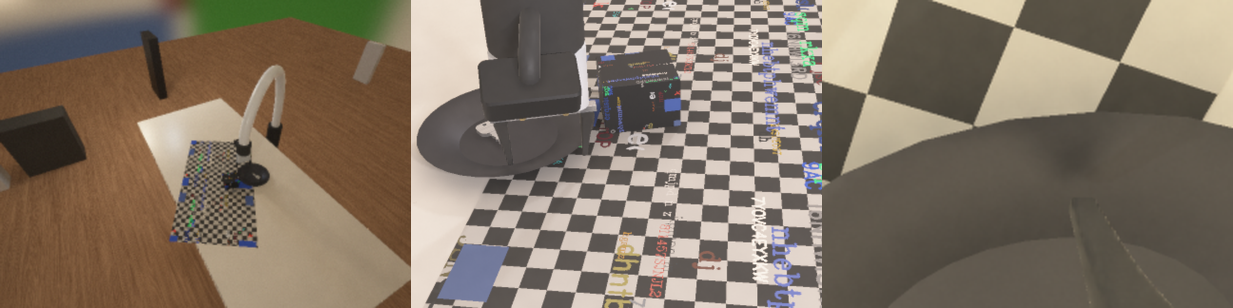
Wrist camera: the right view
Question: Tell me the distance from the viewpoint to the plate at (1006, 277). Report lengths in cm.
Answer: 14.5 cm, roughly.

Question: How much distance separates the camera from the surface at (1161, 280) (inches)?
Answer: 5.9 in or so.

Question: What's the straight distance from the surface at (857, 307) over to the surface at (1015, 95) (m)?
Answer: Roughly 0.053 m.

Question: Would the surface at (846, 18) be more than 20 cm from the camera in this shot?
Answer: No

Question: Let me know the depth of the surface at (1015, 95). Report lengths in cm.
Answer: It's roughly 12.8 cm from the lens.

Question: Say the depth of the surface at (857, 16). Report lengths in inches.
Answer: I'd say 4.6 in.

